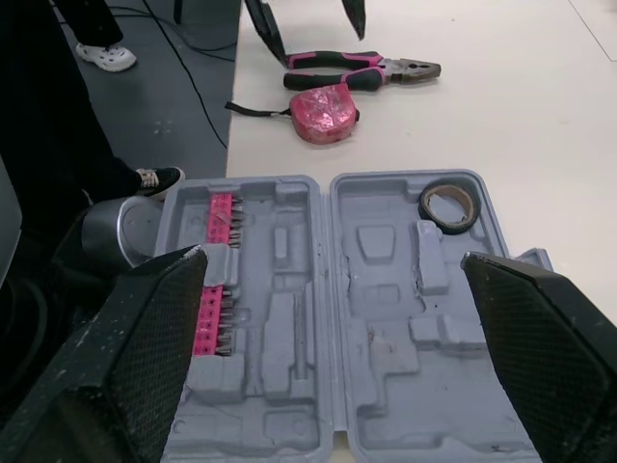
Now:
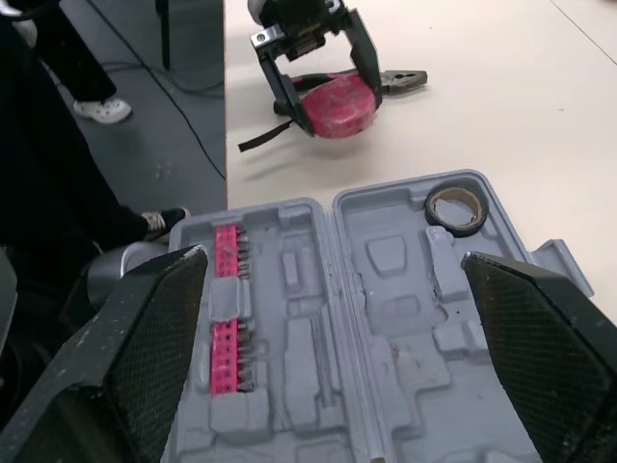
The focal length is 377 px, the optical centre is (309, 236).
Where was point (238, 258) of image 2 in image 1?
[231, 227]
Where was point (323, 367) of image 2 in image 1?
[300, 342]
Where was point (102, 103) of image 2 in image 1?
[107, 50]
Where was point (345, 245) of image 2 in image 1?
[337, 227]
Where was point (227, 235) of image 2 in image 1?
[222, 203]
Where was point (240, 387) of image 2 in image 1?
[218, 350]
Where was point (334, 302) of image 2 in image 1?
[319, 281]
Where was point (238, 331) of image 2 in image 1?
[223, 297]
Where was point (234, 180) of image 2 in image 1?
[235, 147]
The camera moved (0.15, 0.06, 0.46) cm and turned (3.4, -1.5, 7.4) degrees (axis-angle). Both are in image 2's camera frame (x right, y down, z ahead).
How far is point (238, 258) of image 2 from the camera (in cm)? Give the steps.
Match in image 1: (231, 227)
Lens distortion: small
Corrected for the turn = (231, 227) rotated by (-3.4, 1.5, -7.4) degrees = (242, 259)
Disparity in x = 242 − 238 = 4 px, too small to triangulate
Depth by eye ≈ 27.7 cm
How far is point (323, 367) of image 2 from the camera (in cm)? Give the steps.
Match in image 1: (300, 342)
Lens distortion: small
Corrected for the turn = (300, 342) rotated by (-3.4, 1.5, -7.4) degrees = (325, 366)
Disparity in x = 325 − 323 = 2 px, too small to triangulate
Depth by eye ≈ 22.8 cm
